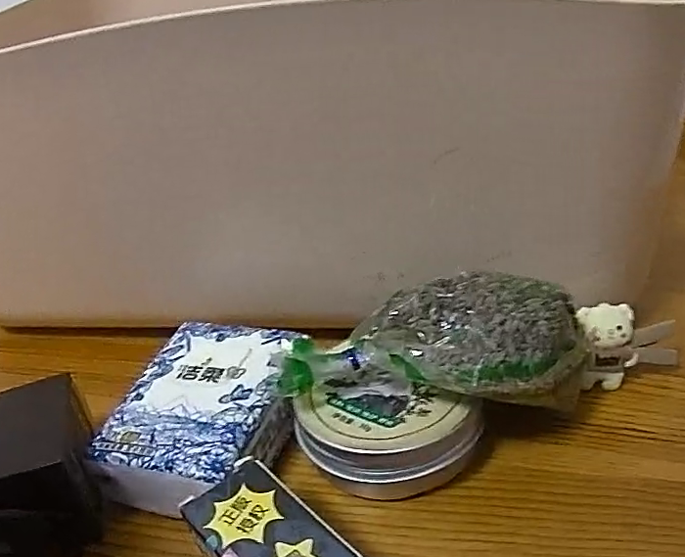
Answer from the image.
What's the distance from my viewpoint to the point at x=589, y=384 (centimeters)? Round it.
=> The point at x=589, y=384 sits about 22 cm away.
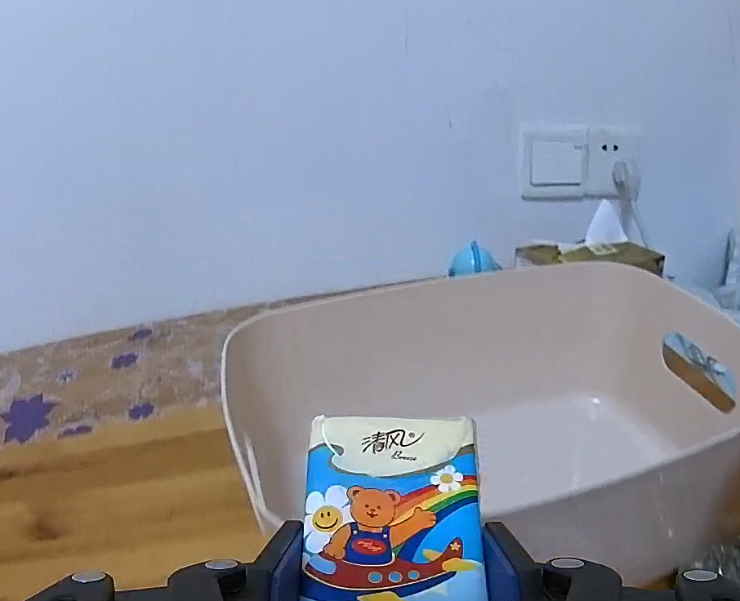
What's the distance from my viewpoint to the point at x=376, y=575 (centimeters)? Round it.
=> The point at x=376, y=575 sits about 13 cm away.
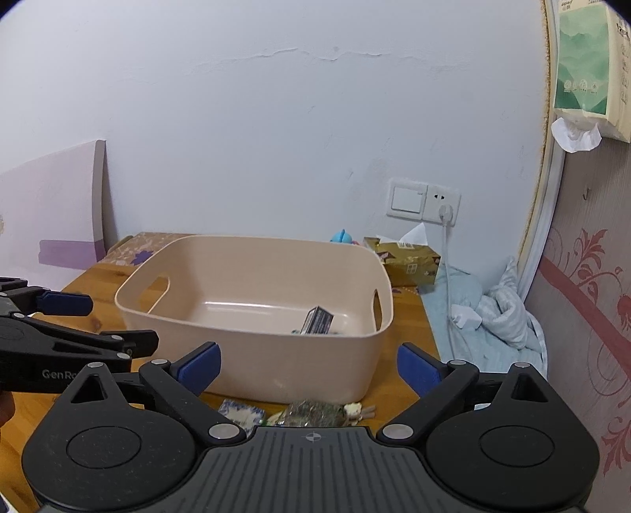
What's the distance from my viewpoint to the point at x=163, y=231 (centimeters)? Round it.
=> The point at x=163, y=231 sits about 75 cm away.
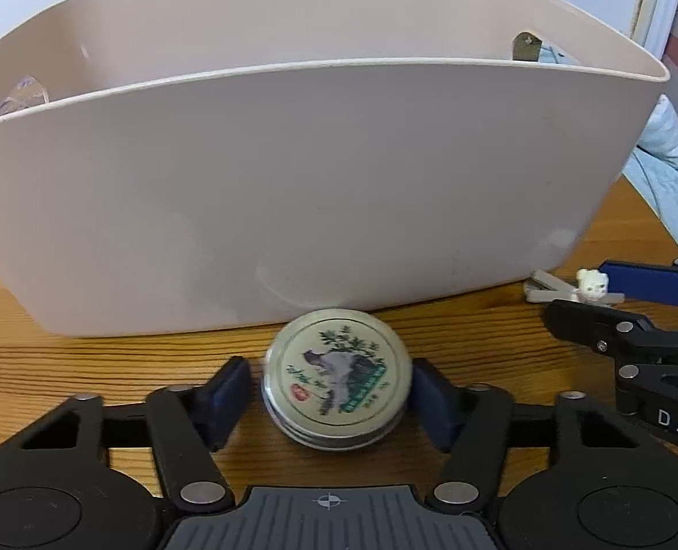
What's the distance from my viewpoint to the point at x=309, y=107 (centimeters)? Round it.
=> The point at x=309, y=107 sits about 9 cm away.
